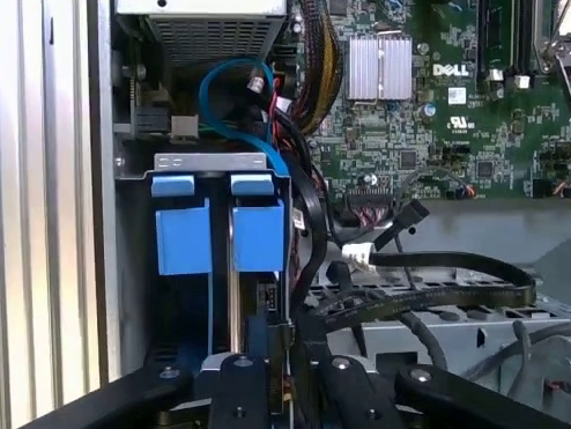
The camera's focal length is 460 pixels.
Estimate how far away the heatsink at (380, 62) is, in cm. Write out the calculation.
Physical size ≈ 4.4 cm
Edges: (380, 35), (380, 100)
Size in pixels = 100 - 35 = 65 px
Depth = focal length × physical size / size in pixels = 460 × 4.4 / 65 = 31.1 cm
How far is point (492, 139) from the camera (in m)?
0.33
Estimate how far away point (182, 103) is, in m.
0.25
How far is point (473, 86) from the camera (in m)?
0.32
